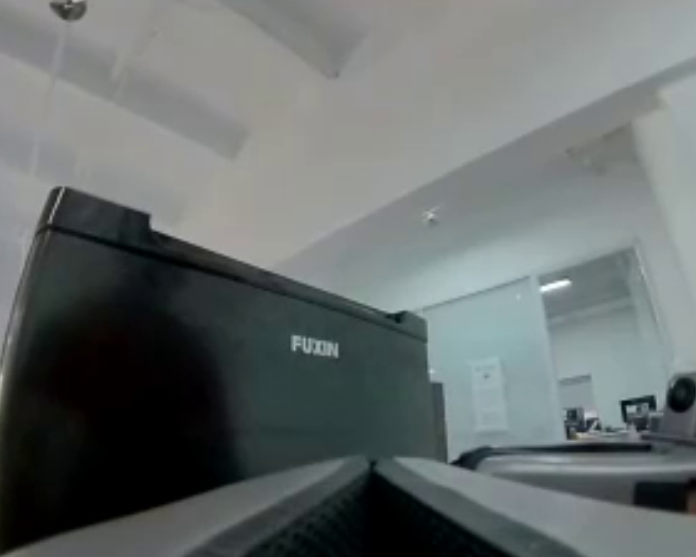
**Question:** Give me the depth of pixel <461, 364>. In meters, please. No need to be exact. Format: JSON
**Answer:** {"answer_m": 3.6}

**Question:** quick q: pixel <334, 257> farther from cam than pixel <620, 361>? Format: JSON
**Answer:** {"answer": false}

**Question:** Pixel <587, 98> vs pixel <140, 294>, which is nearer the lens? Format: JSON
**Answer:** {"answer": "pixel <140, 294>"}

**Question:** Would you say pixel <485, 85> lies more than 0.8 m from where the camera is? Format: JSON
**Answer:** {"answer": true}

